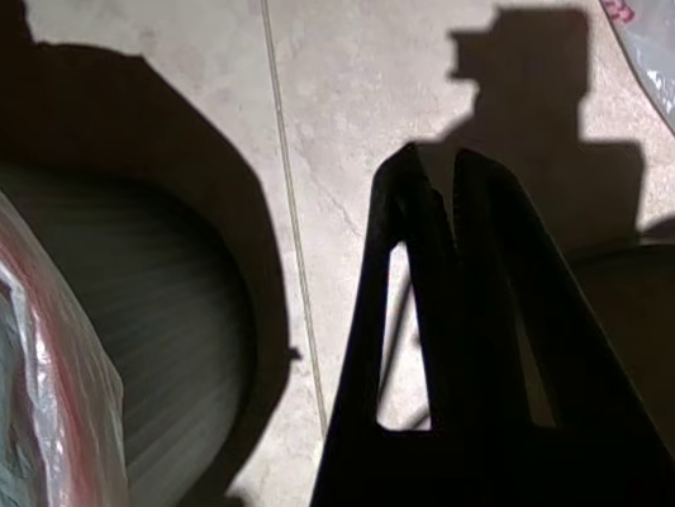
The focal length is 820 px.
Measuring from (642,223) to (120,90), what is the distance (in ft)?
1.003

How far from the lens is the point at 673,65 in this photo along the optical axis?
0.381 meters

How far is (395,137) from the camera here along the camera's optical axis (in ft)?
1.466

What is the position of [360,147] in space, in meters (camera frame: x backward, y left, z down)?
(-0.453, -0.013, -0.060)

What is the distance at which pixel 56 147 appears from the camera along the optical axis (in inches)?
19.47

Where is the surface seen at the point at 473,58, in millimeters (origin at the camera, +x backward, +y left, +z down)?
(-432, -73, -106)

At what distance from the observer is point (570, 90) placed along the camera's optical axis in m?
0.421

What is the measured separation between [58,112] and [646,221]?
34.4 centimetres

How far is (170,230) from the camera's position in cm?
44.4

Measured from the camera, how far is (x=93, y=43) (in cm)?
48.3

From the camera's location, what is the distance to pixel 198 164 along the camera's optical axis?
1.563ft

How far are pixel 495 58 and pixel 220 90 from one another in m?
0.157

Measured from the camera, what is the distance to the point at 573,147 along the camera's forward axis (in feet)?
1.393

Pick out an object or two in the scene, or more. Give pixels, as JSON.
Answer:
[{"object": "bin", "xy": [169, 344]}]

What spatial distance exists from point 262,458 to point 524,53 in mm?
276

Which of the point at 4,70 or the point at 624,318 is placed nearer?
the point at 624,318
